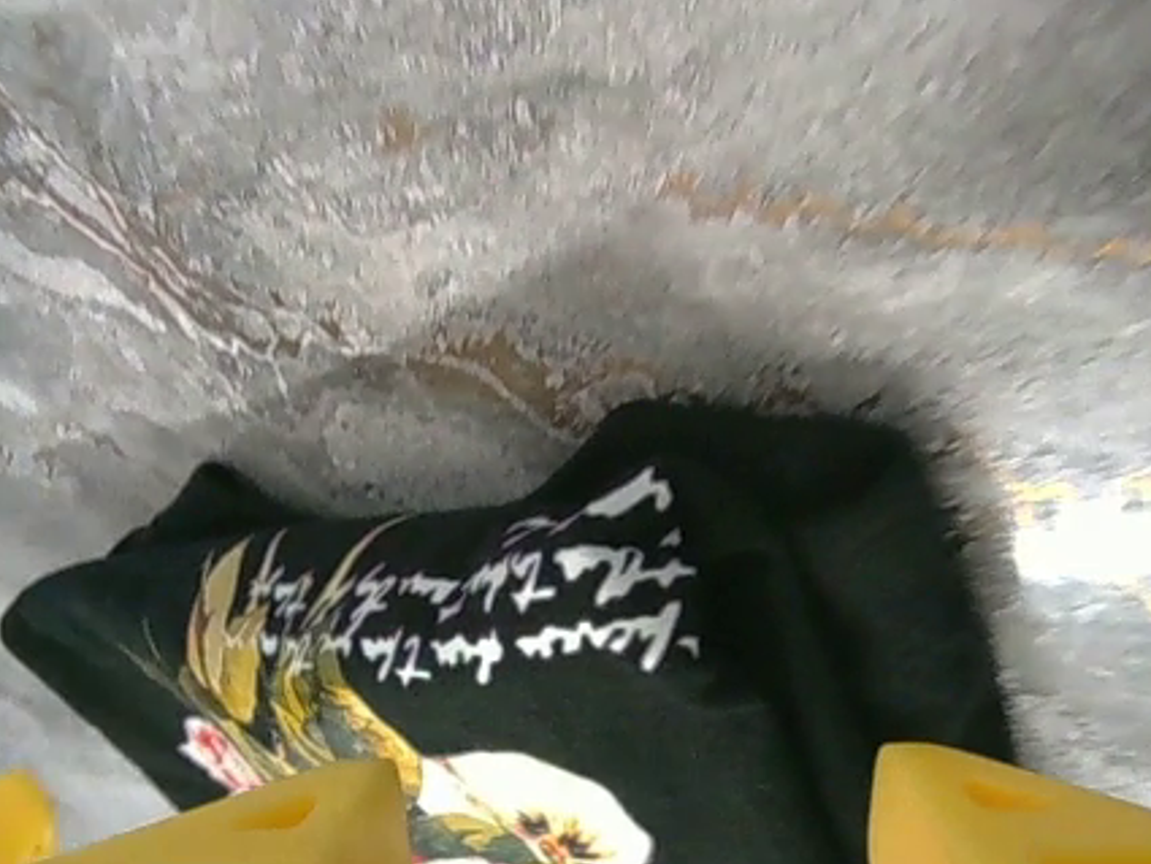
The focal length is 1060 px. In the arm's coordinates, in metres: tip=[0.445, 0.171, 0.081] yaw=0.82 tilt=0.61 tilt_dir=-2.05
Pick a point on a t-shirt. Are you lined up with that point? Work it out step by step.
T-shirt: at (632, 678)
Spot straight below the gripper: (868, 493)
Offset right in the picture ≈ -0.015 m
Offset up in the picture ≈ -0.016 m
Picture right, in the arm's axes = (cos(yaw), sin(yaw)) = (cos(0.82), sin(0.82)) = (0.682, 0.731)
Picture up, in the arm's axes = (-sin(yaw), cos(yaw)) = (-0.731, 0.682)
Move = offset right × picture right + offset up × picture up = -0.015 × (0.682, 0.731) + (-0.016) × (-0.731, 0.682) = (0.001, -0.022) m
Goal = tip + move = (0.445, 0.171) + (0.001, -0.022) = (0.446, 0.149) m
Distance to move = √(0.001² + (-0.022)²) = 0.022 m
Lined up (within 0.02 m)? 0.022 ≥ 0.02, so no
